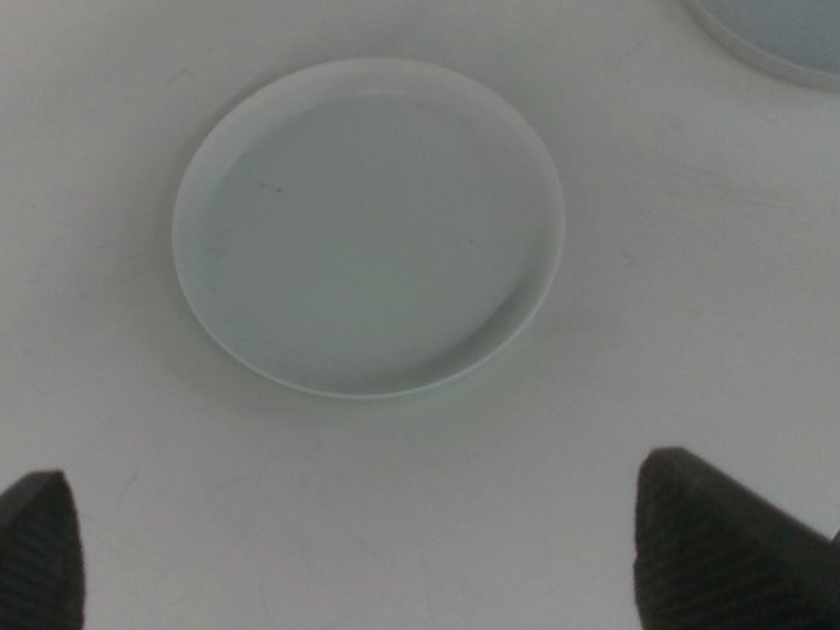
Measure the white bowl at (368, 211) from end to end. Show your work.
True size ≈ 18.8 cm
Opposite edges: (174, 228), (562, 228)
Size in pixels = 562 − 174 = 388 px
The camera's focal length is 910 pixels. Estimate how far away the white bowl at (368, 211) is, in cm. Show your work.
Depth = focal length × true size ÷ size in pixels = 910 × 18.8 ÷ 388 = 44.1 cm
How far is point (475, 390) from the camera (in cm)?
41.6
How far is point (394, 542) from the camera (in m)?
0.387
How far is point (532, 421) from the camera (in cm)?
40.7
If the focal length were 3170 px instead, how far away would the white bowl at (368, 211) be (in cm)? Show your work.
Depth = focal length × true size ÷ size in pixels = 3170 × 18.8 ÷ 388 = 153.6 cm
